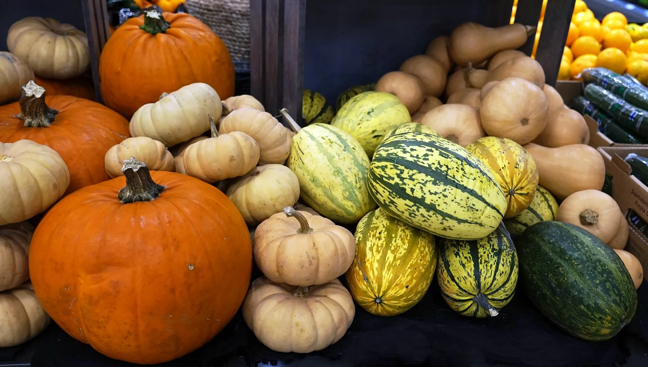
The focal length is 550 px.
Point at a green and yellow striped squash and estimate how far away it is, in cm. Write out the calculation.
Location: (436, 187)
Opposite edges: (374, 155), (501, 218)
Size in pixels = sqrt((501 - 374)**2 + (218 - 155)**2) = 142 px
True size ~ 18.2 cm
Distance = focal length * true size / size in pixels = 550 * 18.2 / 142 = 70.5 cm
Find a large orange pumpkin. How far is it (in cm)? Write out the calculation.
Location: (161, 61)
Opposite edges: (99, 71), (226, 49)
Size in pixels = sqrt((226 - 99)**2 + (71 - 49)**2) = 129 px
True size ~ 20.9 cm
Distance = focal length * true size / size in pixels = 550 * 20.9 / 129 = 89.1 cm
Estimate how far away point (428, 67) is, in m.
1.151
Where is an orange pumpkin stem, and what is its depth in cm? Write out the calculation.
Location: (138, 183)
Opposite edges: (128, 158), (146, 201)
Size in pixels = sqrt((146 - 128)**2 + (201 - 158)**2) = 47 px
True size ~ 5.4 cm
Distance = focal length * true size / size in pixels = 550 * 5.4 / 47 = 63.2 cm
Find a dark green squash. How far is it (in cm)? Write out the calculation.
Location: (575, 279)
Opposite edges: (525, 230), (623, 326)
Size in pixels = sqrt((623 - 525)**2 + (326 - 230)**2) = 137 px
True size ~ 18.6 cm
Distance = focal length * true size / size in pixels = 550 * 18.6 / 137 = 74.7 cm
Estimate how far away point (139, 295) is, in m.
0.607
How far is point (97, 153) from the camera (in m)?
0.786
